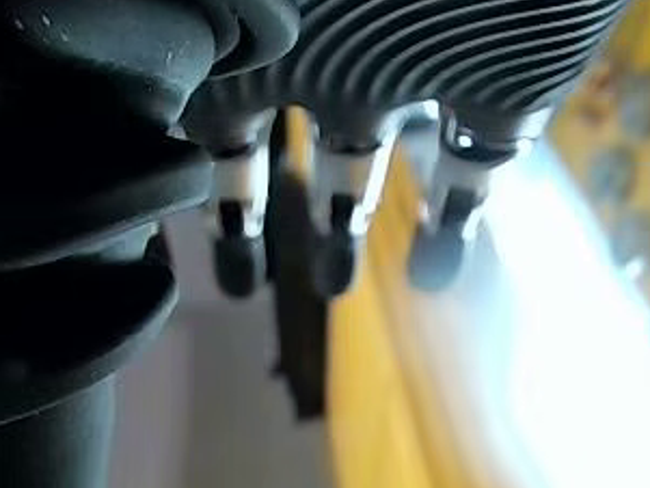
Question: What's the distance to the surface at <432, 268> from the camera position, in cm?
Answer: 17.9cm

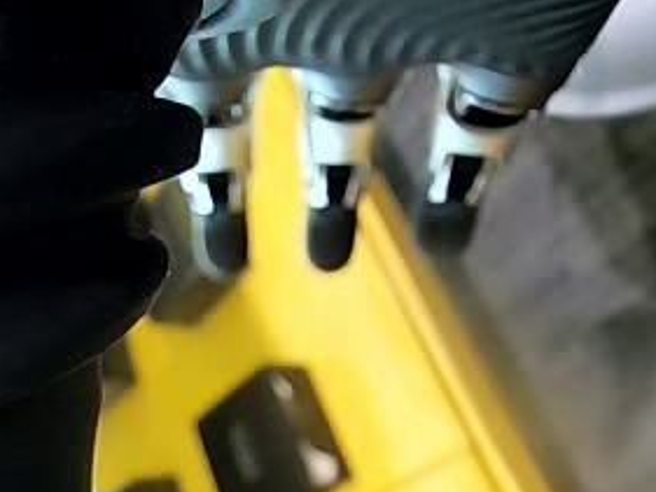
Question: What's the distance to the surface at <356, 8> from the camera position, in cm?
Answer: 9.8cm

